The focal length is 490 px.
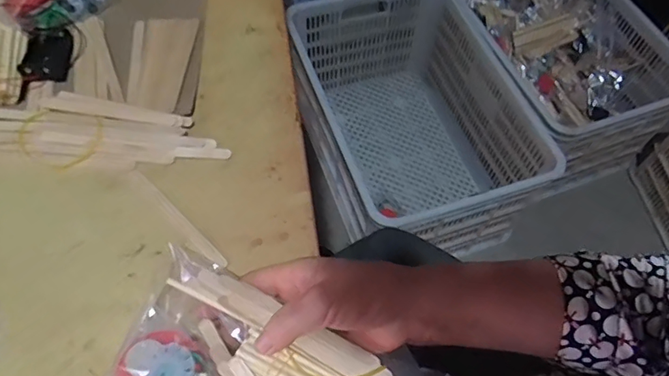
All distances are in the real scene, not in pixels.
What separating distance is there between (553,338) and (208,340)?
244 millimetres

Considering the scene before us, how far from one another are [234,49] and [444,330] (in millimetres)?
342

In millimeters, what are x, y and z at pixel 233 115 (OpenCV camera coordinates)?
(-92, -66, 467)

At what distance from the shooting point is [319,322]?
0.30 metres

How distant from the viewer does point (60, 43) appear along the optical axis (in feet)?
1.64

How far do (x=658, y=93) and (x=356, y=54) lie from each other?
0.81 m

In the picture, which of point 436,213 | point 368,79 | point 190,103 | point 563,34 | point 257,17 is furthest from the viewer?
point 368,79

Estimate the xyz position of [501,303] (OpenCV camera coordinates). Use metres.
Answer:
(0.114, 0.079, 0.329)

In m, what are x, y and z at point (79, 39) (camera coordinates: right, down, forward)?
(-0.248, -0.145, 0.506)

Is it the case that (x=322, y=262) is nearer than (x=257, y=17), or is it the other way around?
(x=322, y=262)

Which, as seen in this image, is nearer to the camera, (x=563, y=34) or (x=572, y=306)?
(x=572, y=306)

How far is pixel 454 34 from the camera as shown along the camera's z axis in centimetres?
128.3

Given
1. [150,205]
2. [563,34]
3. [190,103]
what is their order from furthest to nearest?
[563,34], [190,103], [150,205]

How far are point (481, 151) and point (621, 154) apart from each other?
37.5 centimetres

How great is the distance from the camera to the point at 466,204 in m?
0.95

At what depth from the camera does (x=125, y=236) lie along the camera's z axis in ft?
1.34

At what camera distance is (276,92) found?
0.48 m

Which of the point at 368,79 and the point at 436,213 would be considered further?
the point at 368,79

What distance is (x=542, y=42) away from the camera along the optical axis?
1.29 meters

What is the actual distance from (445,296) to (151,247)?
235 millimetres

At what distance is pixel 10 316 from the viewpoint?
378 mm

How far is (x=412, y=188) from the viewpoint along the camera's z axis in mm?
1317

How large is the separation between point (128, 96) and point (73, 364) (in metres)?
0.24
